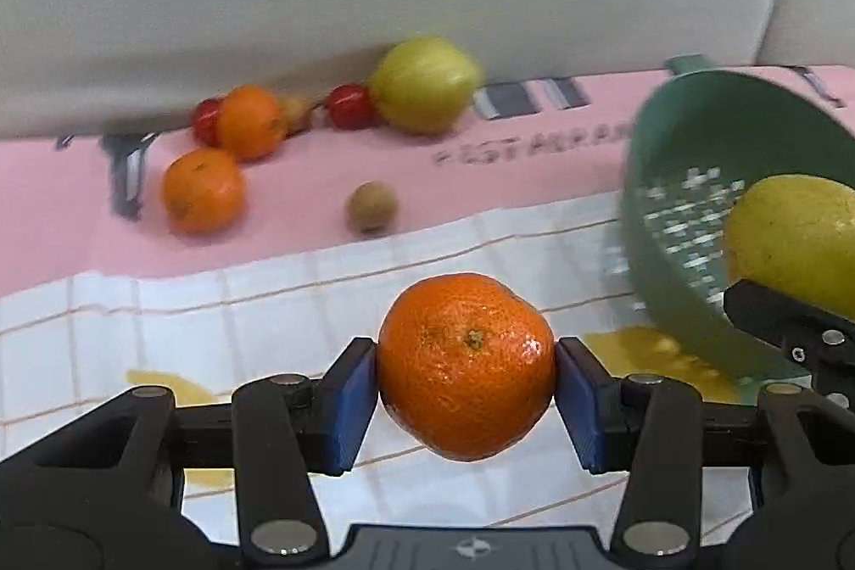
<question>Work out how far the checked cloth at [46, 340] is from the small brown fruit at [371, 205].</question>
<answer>Roughly 19.1 centimeters</answer>
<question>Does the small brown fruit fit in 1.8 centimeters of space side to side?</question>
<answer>No</answer>
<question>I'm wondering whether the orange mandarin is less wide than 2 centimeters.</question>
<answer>No</answer>
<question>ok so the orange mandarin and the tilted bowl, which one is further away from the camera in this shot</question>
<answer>The tilted bowl</answer>
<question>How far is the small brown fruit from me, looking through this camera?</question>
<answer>Roughly 34.6 centimeters</answer>
